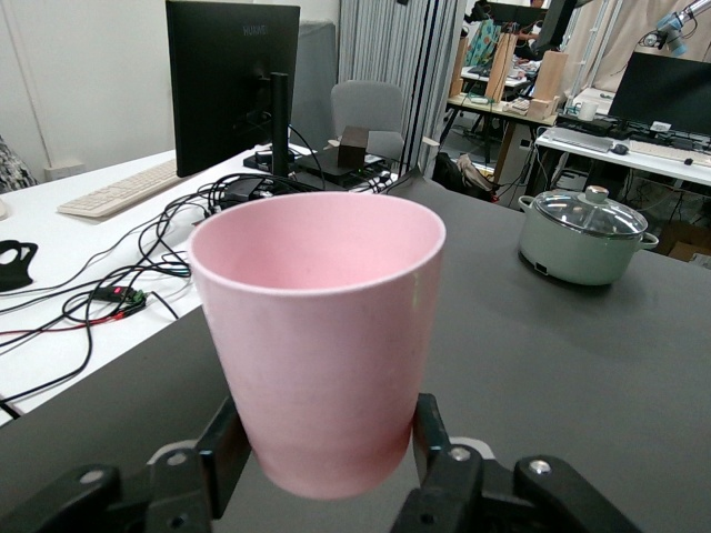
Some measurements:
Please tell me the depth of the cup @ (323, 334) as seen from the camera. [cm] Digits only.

9.3

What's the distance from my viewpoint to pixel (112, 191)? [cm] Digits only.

108.9

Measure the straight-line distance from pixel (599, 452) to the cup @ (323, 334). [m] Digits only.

0.648

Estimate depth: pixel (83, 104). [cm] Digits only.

207.0

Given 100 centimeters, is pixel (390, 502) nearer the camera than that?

Yep.

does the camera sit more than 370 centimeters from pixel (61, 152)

Nope.

